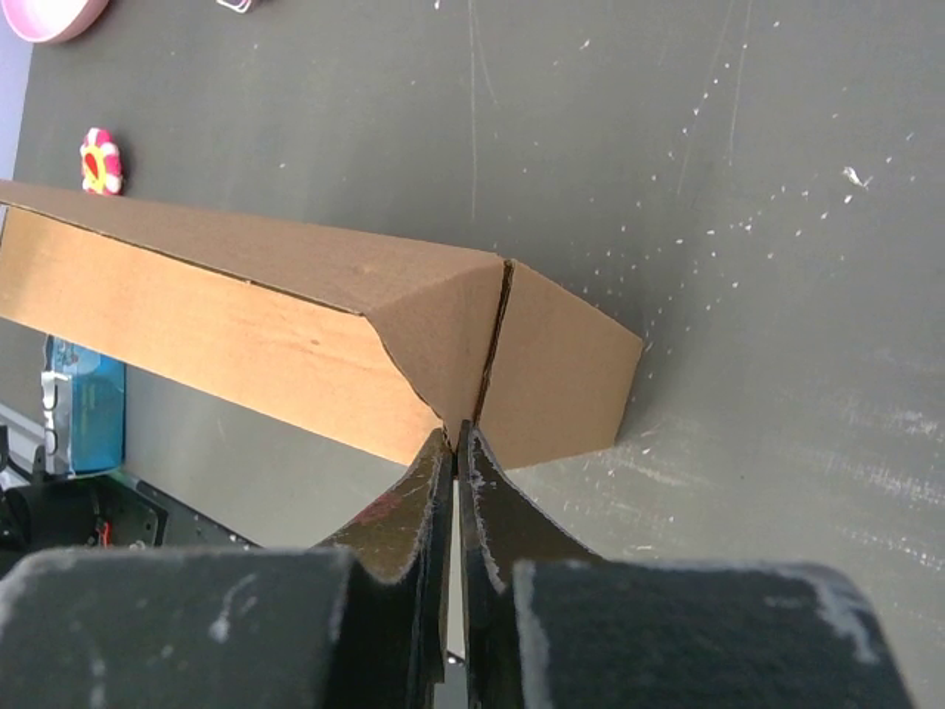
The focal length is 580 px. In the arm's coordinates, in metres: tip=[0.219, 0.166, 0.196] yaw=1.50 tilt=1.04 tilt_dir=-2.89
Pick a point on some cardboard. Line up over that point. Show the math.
Cardboard: at (523, 355)
Spot straight below the gripper: (596, 425)
Error right in the picture ≈ -0.001 m
Error up in the picture ≈ 0.025 m
Picture right, in the arm's axes = (cos(yaw), sin(yaw)) = (cos(1.50), sin(1.50)) = (0.071, 0.997)
Picture up, in the arm's axes = (-sin(yaw), cos(yaw)) = (-0.997, 0.071)
Move = error right × picture right + error up × picture up = -0.001 × (0.071, 0.997) + 0.025 × (-0.997, 0.071) = (-0.025, 0.001) m
Target = tip + move = (0.219, 0.166) + (-0.025, 0.001) = (0.194, 0.167) m
Length of the move = √((-0.025)² + 0.001²) = 0.025 m
Lined up already (within 0.02 m)? 0.025 ≥ 0.02, so no
